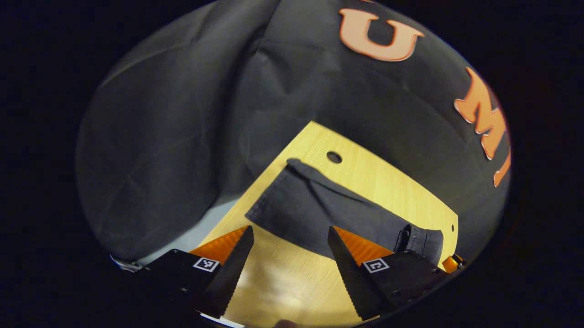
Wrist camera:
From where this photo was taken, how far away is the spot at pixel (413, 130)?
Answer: Roughly 37.1 centimeters.
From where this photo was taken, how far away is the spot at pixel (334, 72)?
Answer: Roughly 40.2 centimeters.
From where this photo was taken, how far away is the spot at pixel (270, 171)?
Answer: Roughly 33.3 centimeters.
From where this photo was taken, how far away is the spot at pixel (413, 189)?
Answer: Roughly 42.2 centimeters.
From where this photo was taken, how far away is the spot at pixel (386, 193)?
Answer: Roughly 37.9 centimeters.
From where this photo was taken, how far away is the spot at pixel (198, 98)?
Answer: Roughly 30.8 centimeters.
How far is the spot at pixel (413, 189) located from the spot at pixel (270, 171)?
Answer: Roughly 54.5 centimeters.
